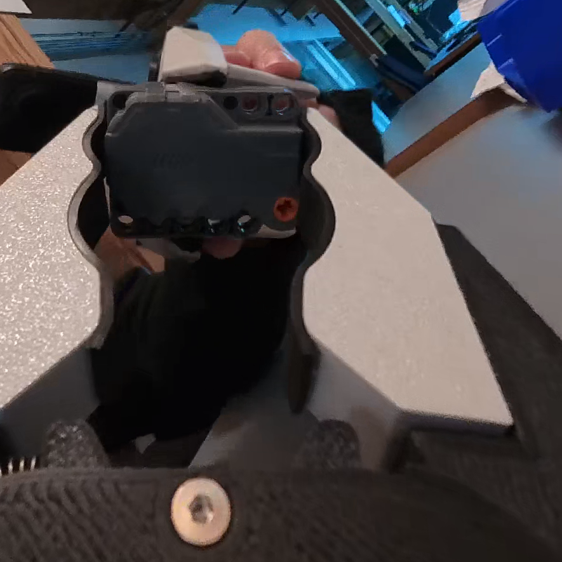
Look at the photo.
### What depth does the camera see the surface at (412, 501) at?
I'd say 60 mm.

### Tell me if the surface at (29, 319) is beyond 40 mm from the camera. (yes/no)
Yes.

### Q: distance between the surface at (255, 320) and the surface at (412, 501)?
Looks like 345 mm.

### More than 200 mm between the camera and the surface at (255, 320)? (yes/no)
Yes.

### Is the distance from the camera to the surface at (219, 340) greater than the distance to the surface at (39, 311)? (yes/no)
Yes.

